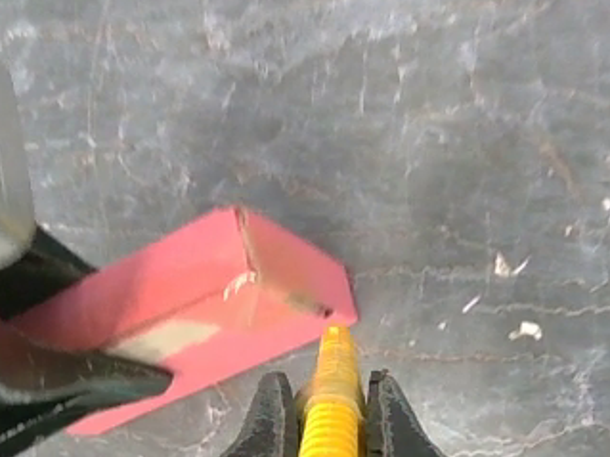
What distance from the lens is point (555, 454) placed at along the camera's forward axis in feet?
0.799

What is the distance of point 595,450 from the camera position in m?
0.239

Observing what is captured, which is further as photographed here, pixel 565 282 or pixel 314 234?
pixel 314 234

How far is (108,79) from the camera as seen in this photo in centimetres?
36.5

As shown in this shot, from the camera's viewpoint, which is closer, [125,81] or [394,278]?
[394,278]

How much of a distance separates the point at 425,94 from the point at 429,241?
0.059 meters

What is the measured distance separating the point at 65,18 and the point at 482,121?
0.220 meters

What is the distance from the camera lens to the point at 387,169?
29.5 centimetres

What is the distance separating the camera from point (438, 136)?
29.0 cm

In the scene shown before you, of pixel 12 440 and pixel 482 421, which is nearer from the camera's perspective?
pixel 12 440

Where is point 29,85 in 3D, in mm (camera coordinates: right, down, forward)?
(-136, -70, 386)

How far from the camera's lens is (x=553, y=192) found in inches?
10.49

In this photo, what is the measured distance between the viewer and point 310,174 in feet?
1.013

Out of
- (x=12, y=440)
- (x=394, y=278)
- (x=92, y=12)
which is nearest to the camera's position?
(x=12, y=440)

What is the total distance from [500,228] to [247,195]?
0.351ft

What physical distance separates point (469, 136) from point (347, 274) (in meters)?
0.070

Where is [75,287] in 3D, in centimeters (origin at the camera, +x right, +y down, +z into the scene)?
(-7.2, 1.9, 23.9)

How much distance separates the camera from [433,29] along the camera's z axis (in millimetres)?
302

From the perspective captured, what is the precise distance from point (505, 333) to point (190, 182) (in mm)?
151

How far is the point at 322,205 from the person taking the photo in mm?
303

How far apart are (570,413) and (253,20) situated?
212 millimetres

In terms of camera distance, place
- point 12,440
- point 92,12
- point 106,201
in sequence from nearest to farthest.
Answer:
1. point 12,440
2. point 106,201
3. point 92,12

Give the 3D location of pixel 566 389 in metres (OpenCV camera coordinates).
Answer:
(0.090, 0.055, 0.247)
